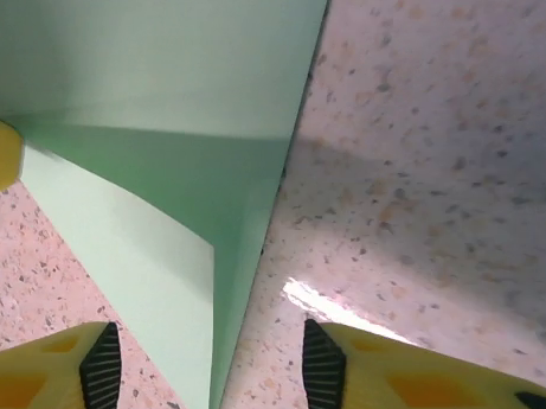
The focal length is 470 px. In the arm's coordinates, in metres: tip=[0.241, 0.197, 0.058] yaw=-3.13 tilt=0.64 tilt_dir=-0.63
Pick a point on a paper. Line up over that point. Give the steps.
Paper: pixel (154, 11)
Going straight down, the gripper lands at: (301, 275)
Offset right in the picture ≈ -0.048 m
Offset up in the picture ≈ 0.081 m
Picture right, in the arm's axes = (cos(yaw), sin(yaw)) = (cos(-3.13), sin(-3.13)) = (-1.000, -0.012)
Picture up, in the arm's axes = (-sin(yaw), cos(yaw)) = (0.012, -1.000)
Move = offset right × picture right + offset up × picture up = -0.048 × (-1.000, -0.012) + 0.081 × (0.012, -1.000) = (0.049, -0.080) m
Goal = tip + move = (0.241, 0.197) + (0.049, -0.080) = (0.290, 0.117) m
Distance to move = √(0.049² + (-0.080)²) = 0.094 m
Already lined up (within 0.02 m)? 0.094 ≥ 0.02, so no
